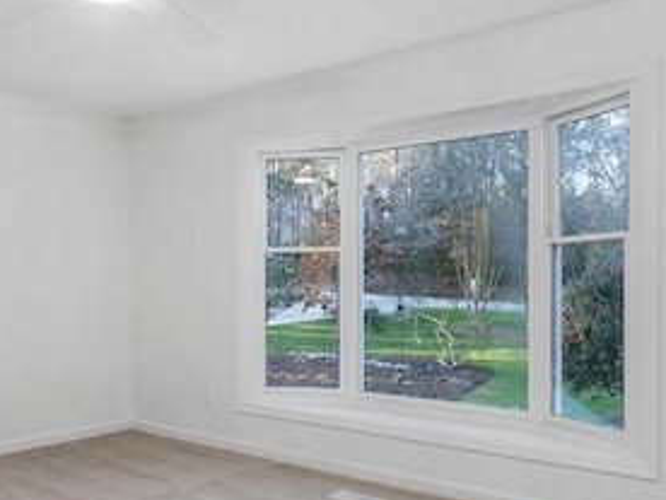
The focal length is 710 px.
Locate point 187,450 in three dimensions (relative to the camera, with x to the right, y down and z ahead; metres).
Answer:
(-1.02, 1.39, 4.79)

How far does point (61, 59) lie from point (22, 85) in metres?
0.72

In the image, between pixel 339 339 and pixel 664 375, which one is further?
pixel 339 339

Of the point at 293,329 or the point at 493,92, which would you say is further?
the point at 293,329

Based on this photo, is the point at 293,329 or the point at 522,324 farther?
the point at 293,329

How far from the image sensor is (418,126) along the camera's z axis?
172 inches

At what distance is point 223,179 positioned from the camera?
498 centimetres

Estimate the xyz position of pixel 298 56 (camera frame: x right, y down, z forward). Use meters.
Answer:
(-0.21, -1.11, 4.14)

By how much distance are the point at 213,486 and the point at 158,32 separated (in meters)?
2.49

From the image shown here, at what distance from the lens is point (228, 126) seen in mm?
4979

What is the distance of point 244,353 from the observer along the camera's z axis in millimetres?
4832

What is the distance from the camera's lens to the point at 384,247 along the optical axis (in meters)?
4.65

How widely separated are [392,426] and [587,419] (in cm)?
106

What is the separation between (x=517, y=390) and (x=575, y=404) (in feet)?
1.16

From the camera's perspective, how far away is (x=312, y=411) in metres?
4.52

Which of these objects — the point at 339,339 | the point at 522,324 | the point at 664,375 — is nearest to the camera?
the point at 664,375

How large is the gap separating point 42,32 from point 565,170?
2836 millimetres

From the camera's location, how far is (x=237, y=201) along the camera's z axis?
490cm

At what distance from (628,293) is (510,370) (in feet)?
2.99

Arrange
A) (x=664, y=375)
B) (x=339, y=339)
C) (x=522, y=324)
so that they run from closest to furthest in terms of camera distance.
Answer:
1. (x=664, y=375)
2. (x=522, y=324)
3. (x=339, y=339)

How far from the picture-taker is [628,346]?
3.38 metres

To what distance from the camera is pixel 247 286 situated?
491 cm

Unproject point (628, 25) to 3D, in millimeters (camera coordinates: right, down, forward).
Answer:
(1337, -1018, 3400)
